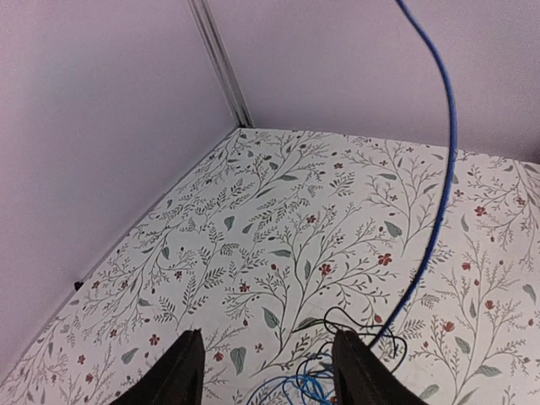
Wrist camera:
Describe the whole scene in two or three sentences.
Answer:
Two dark gripper fingers reach over a white surface printed with grey leaves and small red flowers. A thick blue cable hangs down from above, and thin blue and dark strands lie tangled near the fingers. Plain pale walls or panels stand behind the surface.
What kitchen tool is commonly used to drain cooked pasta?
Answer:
A colander
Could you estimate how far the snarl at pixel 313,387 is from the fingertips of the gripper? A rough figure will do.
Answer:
0.21 m
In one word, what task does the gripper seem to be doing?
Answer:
Untangling
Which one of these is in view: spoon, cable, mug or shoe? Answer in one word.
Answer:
Cable
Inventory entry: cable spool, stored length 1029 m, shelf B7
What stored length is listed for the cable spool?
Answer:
The stored length listed is 1029 m.
